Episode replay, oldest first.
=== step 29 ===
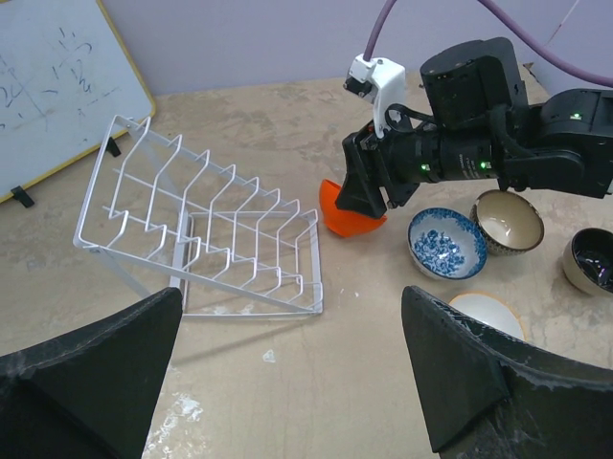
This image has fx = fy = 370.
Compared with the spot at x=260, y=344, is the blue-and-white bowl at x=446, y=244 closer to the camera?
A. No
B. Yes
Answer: A
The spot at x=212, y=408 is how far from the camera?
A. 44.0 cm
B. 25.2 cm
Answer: A
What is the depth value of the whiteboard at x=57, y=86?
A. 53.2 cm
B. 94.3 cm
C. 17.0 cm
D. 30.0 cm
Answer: A
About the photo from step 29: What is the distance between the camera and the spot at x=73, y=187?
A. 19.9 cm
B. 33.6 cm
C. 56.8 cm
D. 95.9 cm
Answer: C
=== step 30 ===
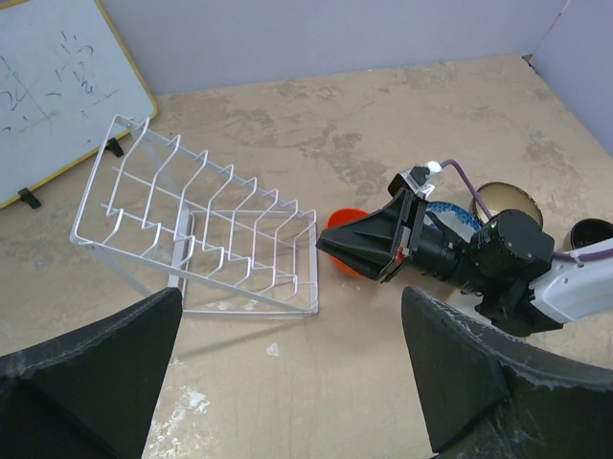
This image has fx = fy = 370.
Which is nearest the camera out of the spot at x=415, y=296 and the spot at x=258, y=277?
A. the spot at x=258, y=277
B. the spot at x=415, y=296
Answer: B
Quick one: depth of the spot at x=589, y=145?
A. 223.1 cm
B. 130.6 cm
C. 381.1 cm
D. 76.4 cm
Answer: D
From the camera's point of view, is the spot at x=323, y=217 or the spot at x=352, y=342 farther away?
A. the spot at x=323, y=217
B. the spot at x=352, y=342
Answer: A
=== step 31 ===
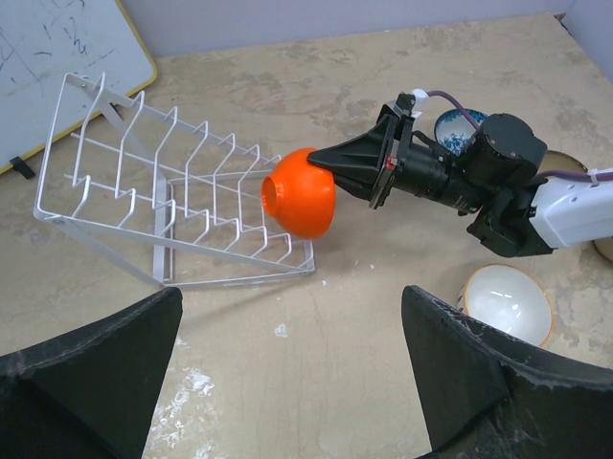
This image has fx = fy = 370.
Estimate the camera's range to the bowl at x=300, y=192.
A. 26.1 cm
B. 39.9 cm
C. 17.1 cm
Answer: B
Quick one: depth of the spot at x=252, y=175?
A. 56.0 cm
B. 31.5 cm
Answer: A
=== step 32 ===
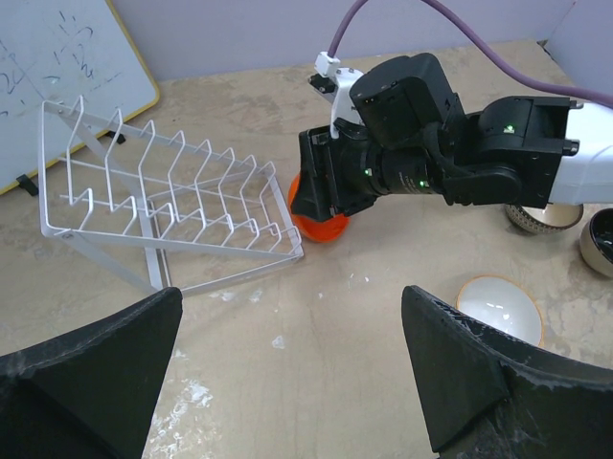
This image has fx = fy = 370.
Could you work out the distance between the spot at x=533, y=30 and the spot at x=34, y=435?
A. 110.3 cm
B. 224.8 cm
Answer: A
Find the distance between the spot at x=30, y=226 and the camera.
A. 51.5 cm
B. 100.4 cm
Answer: A
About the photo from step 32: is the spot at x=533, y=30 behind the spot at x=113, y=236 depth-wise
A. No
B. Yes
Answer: B
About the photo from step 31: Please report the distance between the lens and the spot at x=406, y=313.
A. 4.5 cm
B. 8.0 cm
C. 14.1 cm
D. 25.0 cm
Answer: C
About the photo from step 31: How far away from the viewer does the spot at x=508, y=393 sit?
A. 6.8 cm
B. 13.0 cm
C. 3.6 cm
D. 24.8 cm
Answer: A
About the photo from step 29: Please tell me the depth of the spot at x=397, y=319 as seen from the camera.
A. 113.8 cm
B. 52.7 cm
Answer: B
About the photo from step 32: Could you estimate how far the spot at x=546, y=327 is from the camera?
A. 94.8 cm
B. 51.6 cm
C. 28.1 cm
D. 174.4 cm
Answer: B
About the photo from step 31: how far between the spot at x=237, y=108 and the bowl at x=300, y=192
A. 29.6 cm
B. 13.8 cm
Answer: A
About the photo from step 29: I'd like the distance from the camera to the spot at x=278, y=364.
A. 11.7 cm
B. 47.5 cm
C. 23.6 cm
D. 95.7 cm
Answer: B
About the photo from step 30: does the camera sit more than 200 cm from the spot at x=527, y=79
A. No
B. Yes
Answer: A
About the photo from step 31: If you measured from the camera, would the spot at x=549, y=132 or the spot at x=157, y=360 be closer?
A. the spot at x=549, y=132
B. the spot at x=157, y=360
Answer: B
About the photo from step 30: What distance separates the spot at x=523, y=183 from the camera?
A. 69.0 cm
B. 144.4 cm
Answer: A
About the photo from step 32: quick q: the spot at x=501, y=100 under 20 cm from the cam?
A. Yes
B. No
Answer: B
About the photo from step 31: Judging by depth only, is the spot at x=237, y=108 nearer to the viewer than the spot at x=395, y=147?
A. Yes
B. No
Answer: B
